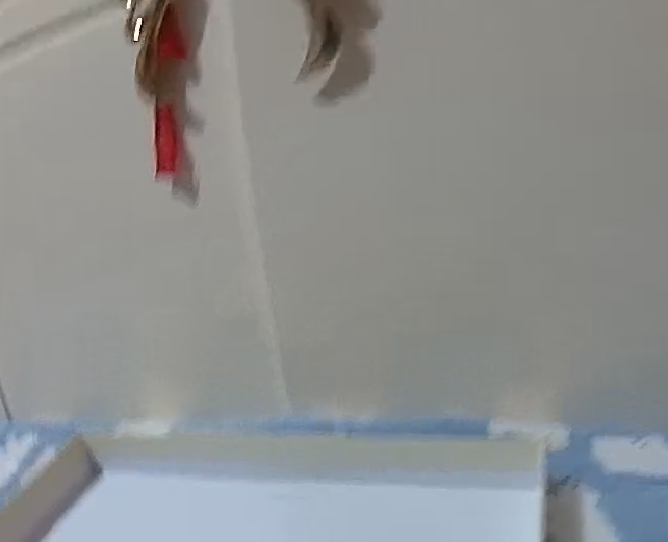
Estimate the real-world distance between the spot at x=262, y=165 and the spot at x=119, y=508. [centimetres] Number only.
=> 24.7
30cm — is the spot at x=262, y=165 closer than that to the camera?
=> No
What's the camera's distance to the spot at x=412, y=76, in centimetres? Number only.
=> 39.5
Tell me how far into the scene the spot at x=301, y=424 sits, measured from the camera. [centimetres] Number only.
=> 47.0
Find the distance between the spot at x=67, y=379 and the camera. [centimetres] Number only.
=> 54.0
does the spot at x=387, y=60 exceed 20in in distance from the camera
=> No
